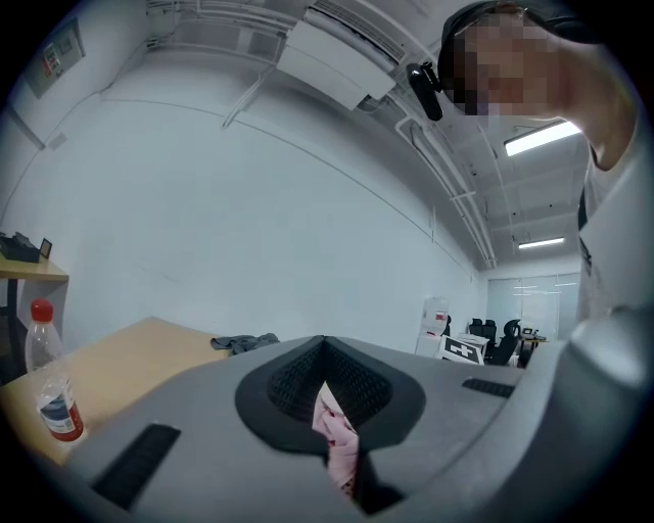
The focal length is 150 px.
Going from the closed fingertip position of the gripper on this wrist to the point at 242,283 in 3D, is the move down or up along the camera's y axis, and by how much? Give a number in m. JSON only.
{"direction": "down", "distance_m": 0.079}

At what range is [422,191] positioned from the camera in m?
2.075

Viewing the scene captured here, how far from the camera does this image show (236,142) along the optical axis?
0.845 metres

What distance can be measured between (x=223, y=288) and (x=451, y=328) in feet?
11.095

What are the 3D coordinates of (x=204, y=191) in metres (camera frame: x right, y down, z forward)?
(-0.739, -0.420, 0.745)

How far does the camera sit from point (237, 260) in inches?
32.55

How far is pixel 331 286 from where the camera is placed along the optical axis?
112.7 centimetres

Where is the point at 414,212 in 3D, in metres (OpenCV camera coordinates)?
(1.155, -0.635, 1.838)

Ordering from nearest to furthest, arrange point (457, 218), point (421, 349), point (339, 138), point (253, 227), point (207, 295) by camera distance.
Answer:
point (207, 295), point (253, 227), point (339, 138), point (421, 349), point (457, 218)

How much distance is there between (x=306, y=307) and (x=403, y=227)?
4.599 feet

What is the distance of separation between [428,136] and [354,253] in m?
1.505

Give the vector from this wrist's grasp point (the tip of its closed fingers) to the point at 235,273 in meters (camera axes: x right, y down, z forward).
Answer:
(-0.537, 0.019, 0.706)

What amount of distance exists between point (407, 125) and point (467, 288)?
3.580 meters

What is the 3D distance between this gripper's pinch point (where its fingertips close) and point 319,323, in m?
1.019

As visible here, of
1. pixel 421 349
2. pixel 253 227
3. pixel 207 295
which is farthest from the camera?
pixel 421 349

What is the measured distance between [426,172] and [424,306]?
233.4cm

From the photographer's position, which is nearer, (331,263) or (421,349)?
(331,263)

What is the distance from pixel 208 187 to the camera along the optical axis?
29.80 inches

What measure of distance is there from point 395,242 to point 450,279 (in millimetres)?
1672

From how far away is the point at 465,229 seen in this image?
310.3 centimetres

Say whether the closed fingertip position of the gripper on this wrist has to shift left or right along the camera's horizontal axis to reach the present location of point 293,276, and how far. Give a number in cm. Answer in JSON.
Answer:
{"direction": "left", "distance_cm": 22.5}

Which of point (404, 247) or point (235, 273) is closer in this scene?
point (235, 273)

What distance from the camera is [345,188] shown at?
128.4cm

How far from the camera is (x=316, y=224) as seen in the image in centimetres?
110.9

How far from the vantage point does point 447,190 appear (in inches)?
70.14

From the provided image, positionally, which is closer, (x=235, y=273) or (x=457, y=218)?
(x=235, y=273)

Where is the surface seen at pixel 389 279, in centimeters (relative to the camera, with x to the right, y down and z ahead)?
(62.1, 18.4, 145.8)
